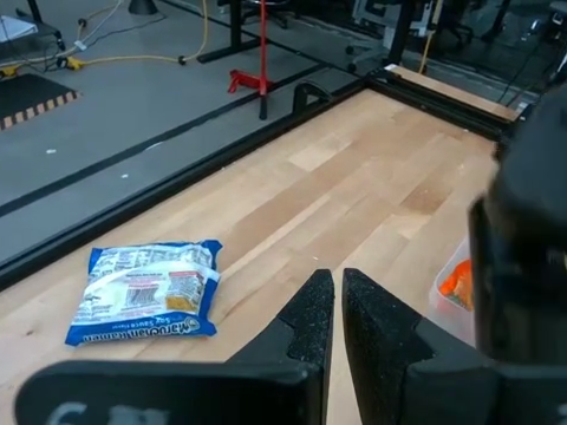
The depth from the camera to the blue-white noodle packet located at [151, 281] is 371 mm.
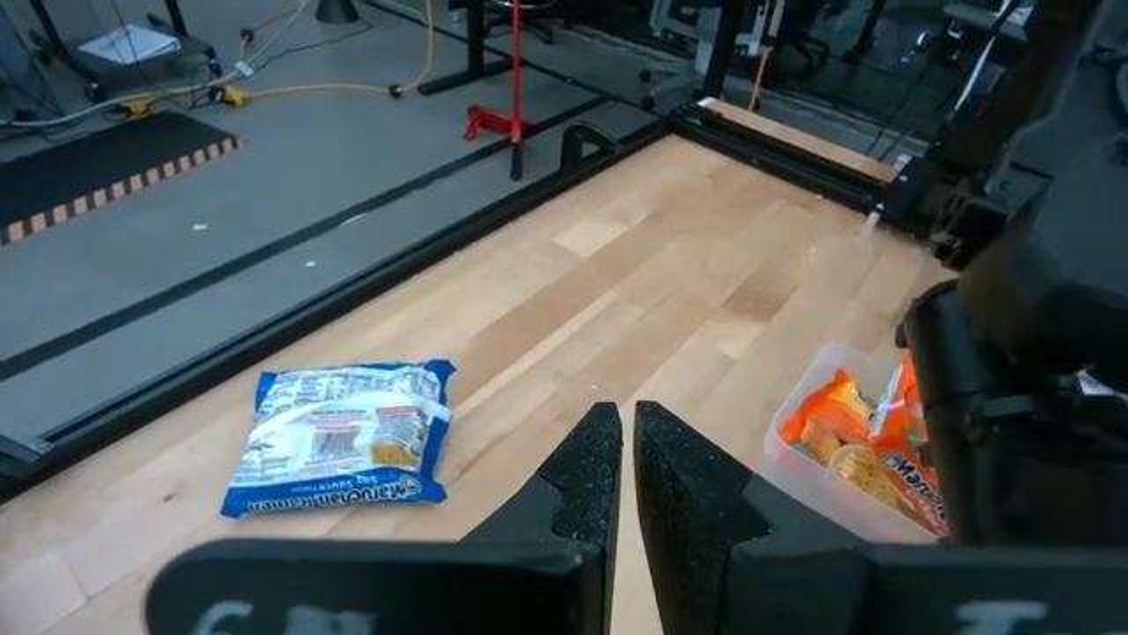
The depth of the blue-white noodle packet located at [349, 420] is 371 mm.
